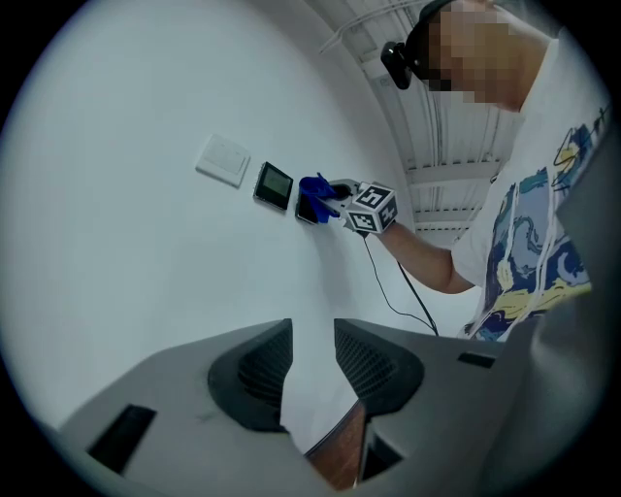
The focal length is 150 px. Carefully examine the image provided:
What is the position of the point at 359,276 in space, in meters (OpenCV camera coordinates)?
(0.220, 0.130, 0.647)

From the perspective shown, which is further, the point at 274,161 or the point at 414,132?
the point at 414,132

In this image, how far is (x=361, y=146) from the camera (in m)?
0.726

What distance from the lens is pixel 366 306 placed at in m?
0.723

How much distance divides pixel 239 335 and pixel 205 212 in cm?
23.5

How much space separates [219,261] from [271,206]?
0.530 ft

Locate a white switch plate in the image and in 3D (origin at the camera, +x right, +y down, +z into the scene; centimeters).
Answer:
(224, 161), at (-16.3, -16.2, 22.8)

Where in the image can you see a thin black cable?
(381, 288)

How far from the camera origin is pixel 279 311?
12.97 inches

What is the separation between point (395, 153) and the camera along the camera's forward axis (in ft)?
4.705

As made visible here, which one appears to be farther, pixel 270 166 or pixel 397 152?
pixel 397 152

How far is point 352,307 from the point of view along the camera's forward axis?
1.976ft

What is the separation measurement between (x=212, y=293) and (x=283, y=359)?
210 mm

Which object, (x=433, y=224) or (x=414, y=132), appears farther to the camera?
(x=433, y=224)

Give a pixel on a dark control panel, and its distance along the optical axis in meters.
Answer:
[274, 184], 0.308 meters

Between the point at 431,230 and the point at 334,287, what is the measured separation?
4764 millimetres

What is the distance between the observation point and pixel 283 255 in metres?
0.343

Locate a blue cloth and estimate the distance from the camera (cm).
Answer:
(316, 198), 36.8 cm

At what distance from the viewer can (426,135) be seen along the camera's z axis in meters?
1.387

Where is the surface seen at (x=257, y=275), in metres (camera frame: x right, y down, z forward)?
(-0.112, 0.057, 0.292)

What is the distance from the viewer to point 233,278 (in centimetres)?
25.4
